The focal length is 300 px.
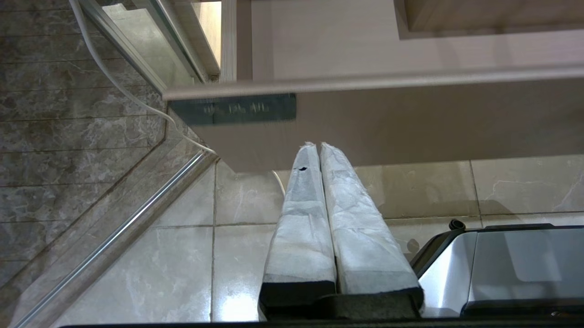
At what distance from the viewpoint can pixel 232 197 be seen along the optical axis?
655 millimetres

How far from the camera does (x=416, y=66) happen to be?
17.18 inches

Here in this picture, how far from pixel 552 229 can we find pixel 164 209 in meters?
0.668

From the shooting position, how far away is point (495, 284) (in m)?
0.379

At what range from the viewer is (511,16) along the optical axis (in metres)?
0.413

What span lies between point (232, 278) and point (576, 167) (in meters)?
0.783

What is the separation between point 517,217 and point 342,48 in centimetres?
52.7

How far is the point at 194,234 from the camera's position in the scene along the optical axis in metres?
0.637

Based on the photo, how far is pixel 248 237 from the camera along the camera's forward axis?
63.3 centimetres

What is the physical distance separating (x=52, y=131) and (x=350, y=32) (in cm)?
68.8

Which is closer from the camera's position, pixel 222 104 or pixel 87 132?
pixel 222 104

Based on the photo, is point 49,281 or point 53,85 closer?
point 49,281

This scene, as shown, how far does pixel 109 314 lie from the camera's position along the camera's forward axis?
601 mm

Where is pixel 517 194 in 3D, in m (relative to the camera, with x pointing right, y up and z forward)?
(0.497, -0.054, 0.640)

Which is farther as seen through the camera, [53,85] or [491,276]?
[53,85]

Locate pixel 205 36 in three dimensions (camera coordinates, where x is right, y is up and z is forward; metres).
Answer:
(-0.156, 0.252, 0.561)

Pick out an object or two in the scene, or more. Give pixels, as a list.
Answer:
- black label (233, 109)
- white cord (123, 91)

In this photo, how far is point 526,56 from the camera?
434 millimetres
